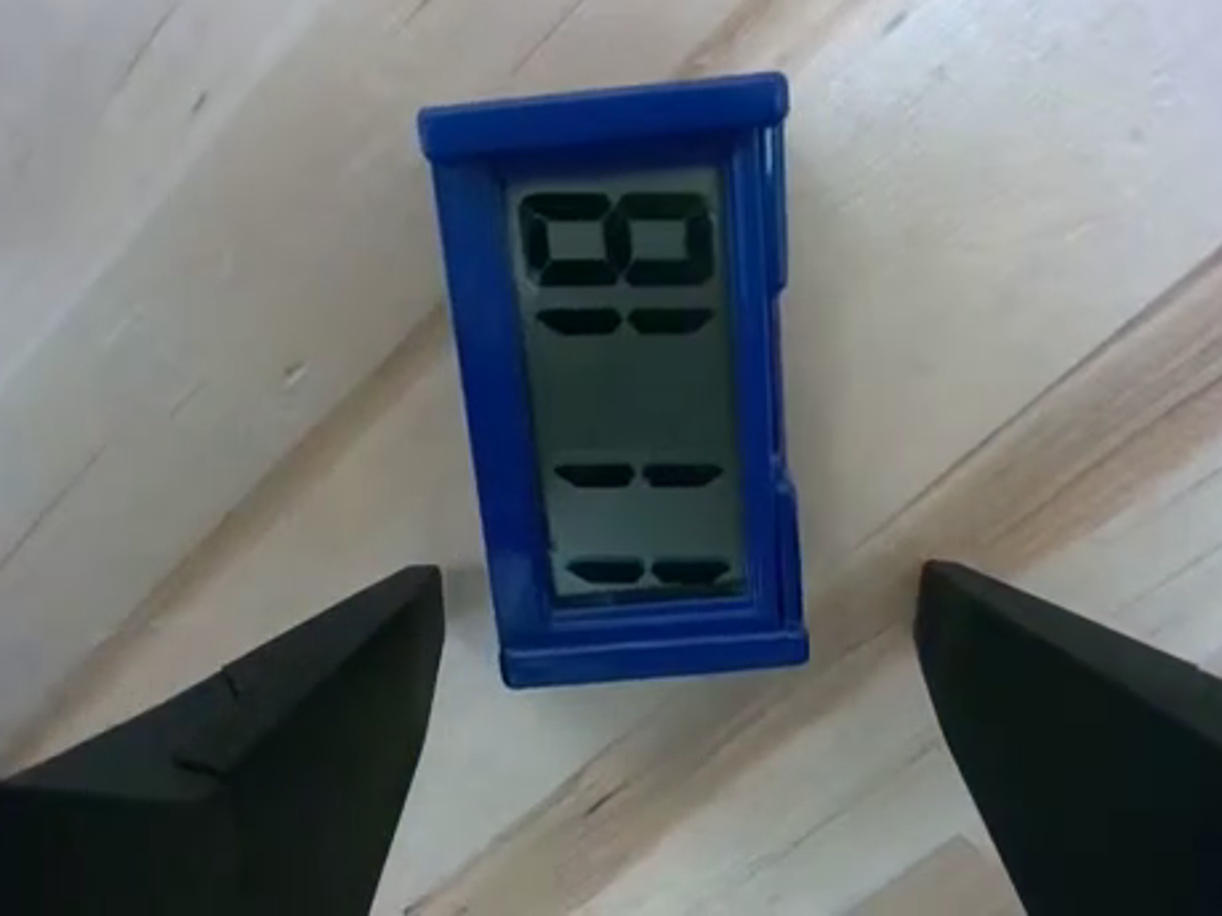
Input: What's the minimum gripper opening that fits around the small blue rectangular plastic clock? No need to be exact.
Output: Probably around 3 centimetres.
Input: What does the small blue rectangular plastic clock measure lengthwise? No need to be exact.
Output: 6 centimetres.
Input: What's the range from the camera to the pale wooden tabletop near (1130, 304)? No need to be exact.
Output: Looks like 10 centimetres.
Input: please estimate depth for the small blue rectangular plastic clock
No need to be exact.
Output: It's roughly 9 centimetres from the lens.
